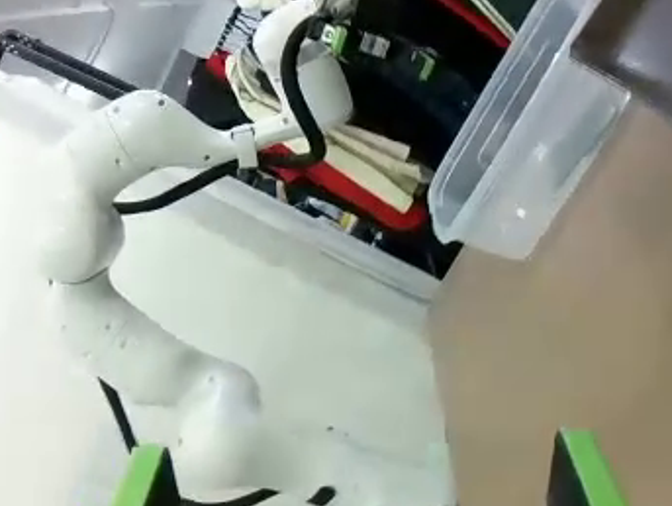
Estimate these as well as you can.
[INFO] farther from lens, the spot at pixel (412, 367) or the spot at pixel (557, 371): The spot at pixel (412, 367).
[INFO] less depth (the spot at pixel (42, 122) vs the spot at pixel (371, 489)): The spot at pixel (371, 489).
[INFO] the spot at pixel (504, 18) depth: 1.74 meters.
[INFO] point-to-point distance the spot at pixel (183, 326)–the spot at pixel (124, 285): 0.21 meters.
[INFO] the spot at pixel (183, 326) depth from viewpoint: 2.05 meters.
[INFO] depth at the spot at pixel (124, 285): 2.02 meters.
